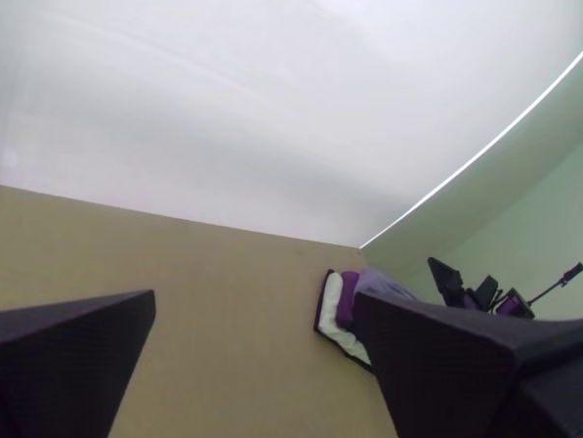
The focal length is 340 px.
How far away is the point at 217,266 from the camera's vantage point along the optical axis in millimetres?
602

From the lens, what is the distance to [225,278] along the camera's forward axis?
1.969 feet

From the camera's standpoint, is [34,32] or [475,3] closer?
[34,32]

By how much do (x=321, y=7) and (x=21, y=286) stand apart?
619mm

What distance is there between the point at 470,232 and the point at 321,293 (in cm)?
150.5

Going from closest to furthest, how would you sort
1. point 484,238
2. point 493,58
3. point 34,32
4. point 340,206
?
point 34,32, point 493,58, point 340,206, point 484,238

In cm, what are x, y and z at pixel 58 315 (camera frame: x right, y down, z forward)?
(-4.8, 2.1, 5.6)

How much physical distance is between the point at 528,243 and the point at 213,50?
2.059 m

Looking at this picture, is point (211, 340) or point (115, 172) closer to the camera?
point (211, 340)

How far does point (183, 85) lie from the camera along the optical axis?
513 millimetres

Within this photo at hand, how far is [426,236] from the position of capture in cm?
156.2

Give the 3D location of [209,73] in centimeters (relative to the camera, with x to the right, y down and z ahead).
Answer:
(-13.3, -24.3, 51.4)

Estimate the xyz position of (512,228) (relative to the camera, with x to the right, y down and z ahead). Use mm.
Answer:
(1390, 61, 1781)

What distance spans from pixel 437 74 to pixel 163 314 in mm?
770

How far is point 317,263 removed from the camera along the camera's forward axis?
0.836 m

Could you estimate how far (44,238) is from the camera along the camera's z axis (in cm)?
39.0

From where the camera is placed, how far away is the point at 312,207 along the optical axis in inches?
37.98

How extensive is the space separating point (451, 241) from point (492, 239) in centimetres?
32.4

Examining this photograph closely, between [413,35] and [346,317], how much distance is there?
595 mm

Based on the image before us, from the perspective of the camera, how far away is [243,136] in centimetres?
66.1

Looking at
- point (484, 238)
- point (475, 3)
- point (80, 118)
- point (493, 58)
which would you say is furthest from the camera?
point (484, 238)

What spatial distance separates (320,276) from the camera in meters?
0.813

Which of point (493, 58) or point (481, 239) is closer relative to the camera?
point (493, 58)
